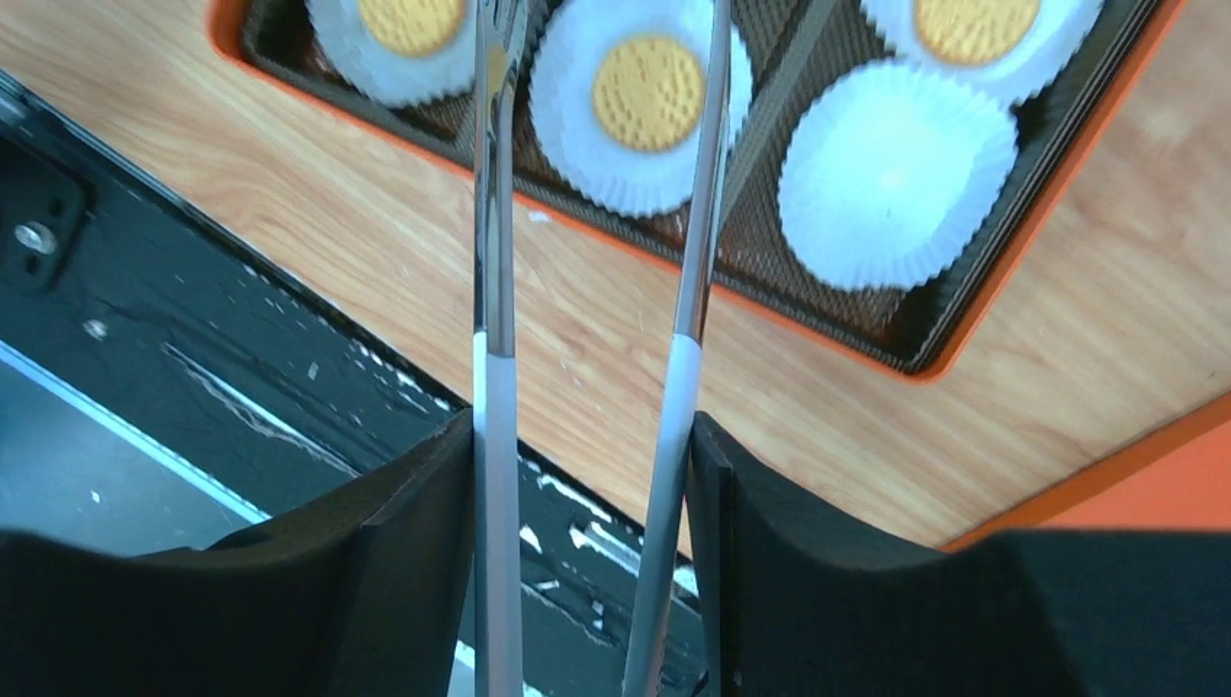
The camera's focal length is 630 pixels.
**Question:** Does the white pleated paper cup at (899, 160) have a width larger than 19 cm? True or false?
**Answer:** False.

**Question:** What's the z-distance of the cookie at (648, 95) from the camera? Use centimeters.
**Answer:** Maybe 26.8 cm.

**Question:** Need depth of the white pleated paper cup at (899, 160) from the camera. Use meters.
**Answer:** The depth is 0.271 m.

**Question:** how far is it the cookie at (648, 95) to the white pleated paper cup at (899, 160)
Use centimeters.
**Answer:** Estimated: 11.3 cm.

